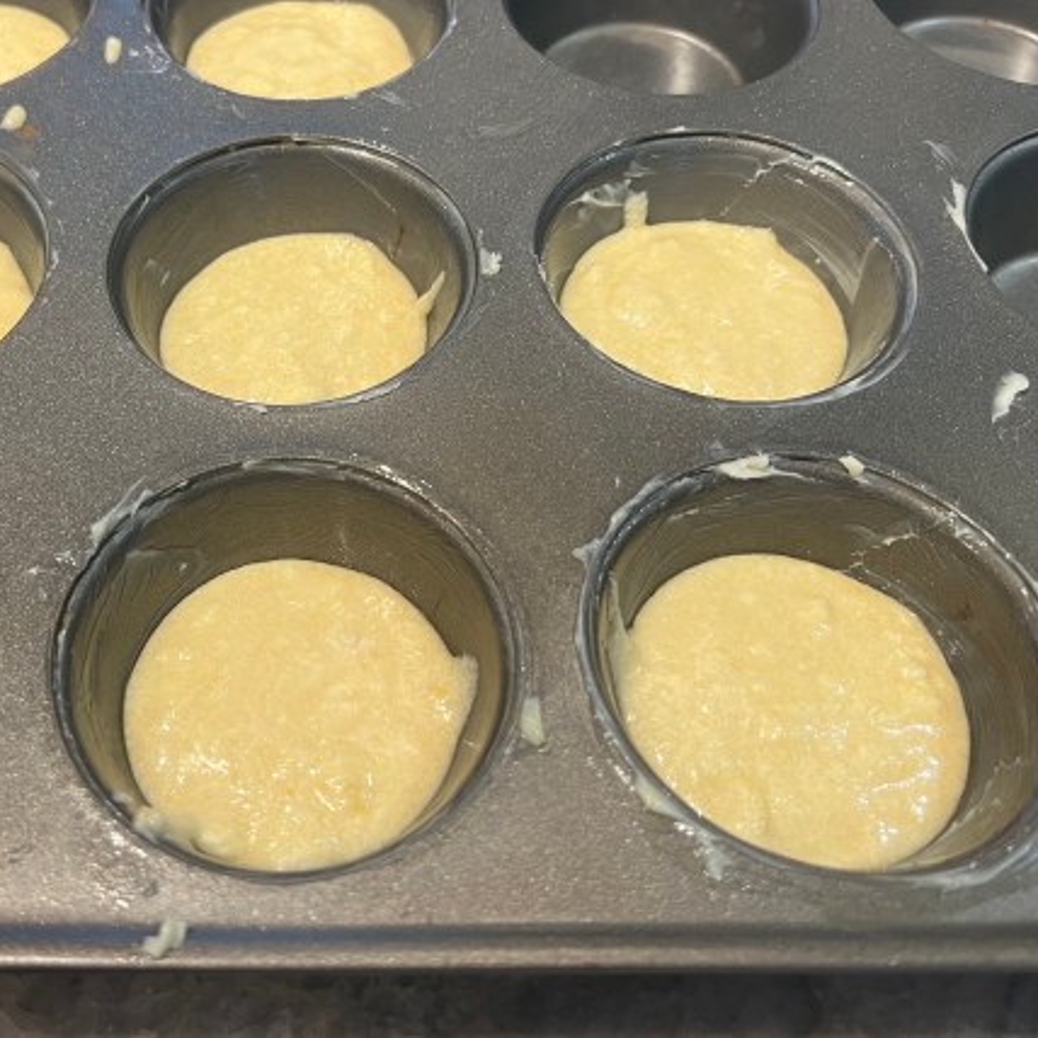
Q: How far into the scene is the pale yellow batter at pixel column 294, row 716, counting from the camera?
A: 260 millimeters
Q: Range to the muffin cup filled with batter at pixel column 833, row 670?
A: 264 millimeters
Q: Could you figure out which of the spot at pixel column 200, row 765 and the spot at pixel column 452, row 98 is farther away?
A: the spot at pixel column 452, row 98
